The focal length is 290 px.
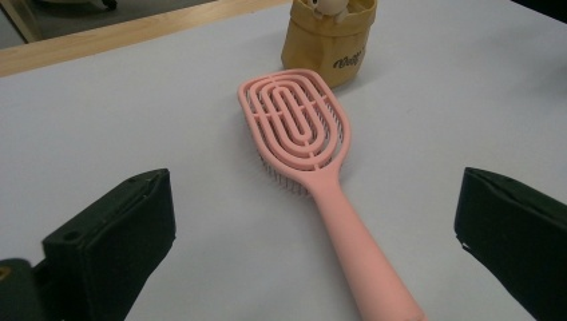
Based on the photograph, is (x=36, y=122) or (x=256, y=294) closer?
(x=256, y=294)

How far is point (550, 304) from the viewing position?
2.46 inches

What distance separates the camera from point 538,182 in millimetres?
243

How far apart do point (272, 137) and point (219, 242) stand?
8.2 cm

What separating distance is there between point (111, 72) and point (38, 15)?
1.758 metres

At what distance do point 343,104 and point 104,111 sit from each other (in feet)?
0.731

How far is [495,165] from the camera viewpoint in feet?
0.826

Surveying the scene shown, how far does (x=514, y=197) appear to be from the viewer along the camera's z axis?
6.9 centimetres

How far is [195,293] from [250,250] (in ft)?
0.136

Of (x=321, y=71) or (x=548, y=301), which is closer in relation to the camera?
(x=548, y=301)

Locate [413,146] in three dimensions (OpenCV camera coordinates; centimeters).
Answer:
(11.7, -1.3, 26.0)

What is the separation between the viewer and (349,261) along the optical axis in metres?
0.166

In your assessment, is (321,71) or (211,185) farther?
(321,71)

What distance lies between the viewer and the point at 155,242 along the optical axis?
0.077 m

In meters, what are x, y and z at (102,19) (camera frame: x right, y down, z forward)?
(-0.963, -0.750, 1.526)

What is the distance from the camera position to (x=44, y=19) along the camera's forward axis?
1.482 metres

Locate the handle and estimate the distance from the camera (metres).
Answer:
(361, 256), 0.165 metres

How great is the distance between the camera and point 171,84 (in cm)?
29.1
